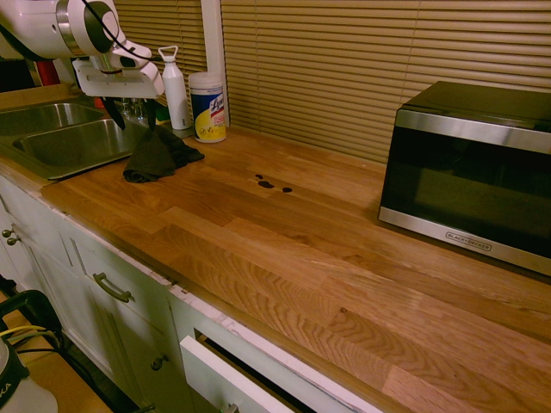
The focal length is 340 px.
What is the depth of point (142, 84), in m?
0.788
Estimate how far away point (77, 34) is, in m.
0.613
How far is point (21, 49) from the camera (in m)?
0.623
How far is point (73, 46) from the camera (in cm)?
62.7
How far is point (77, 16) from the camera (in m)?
0.603
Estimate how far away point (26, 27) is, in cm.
60.0
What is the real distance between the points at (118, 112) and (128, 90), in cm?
9.6
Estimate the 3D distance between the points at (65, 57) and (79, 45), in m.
0.052
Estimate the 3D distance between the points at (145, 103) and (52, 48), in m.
0.227
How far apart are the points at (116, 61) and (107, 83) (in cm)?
8.7
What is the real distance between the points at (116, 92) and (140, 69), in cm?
10.6
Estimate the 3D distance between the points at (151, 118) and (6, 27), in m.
0.328
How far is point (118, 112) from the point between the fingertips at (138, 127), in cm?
5.9
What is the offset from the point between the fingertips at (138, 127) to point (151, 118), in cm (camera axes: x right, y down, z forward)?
5.0, -1.5, -3.7
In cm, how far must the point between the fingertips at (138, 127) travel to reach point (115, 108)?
6.8
